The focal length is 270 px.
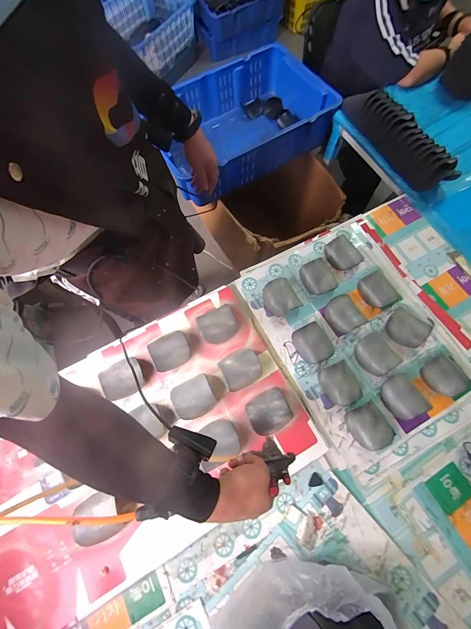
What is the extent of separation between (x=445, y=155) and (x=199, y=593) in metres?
1.26

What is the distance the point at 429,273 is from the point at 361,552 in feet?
2.31

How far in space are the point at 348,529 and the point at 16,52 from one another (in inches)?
32.71

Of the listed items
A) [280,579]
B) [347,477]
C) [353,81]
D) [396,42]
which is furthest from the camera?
[353,81]

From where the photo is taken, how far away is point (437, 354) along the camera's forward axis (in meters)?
0.68

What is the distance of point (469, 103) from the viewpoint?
3.442 feet

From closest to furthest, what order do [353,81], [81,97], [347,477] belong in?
1. [81,97]
2. [347,477]
3. [353,81]

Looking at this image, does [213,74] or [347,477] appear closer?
[347,477]

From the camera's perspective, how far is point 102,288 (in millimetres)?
504

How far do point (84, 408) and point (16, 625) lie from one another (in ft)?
1.85

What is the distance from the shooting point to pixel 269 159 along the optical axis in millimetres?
1028

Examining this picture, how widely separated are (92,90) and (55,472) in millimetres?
707

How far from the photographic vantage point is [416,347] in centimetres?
68.8

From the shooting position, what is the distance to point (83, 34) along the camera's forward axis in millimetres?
229

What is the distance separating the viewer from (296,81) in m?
1.11

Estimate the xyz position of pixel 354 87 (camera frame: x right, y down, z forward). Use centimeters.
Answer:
(49.4, -94.1, 112.0)

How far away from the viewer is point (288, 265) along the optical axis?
2.476 feet

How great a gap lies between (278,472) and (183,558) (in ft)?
1.09

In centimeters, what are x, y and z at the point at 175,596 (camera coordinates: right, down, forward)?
(-11.8, 55.0, 52.7)

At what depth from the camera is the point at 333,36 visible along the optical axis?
118.9cm

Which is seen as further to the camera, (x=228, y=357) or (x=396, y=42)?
(x=396, y=42)

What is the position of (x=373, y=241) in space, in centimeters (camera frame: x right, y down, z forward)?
(40.3, -21.3, 78.8)
